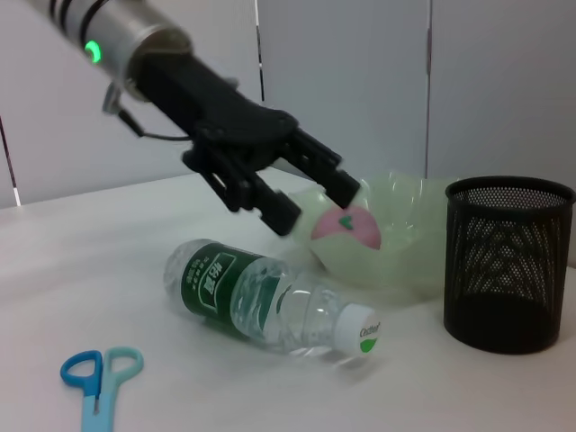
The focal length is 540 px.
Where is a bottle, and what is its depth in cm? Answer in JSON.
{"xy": [266, 301], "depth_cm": 36.5}
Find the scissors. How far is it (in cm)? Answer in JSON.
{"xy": [101, 386], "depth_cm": 35.5}
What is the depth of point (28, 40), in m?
0.742
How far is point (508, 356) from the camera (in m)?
0.367
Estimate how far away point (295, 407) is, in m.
0.328
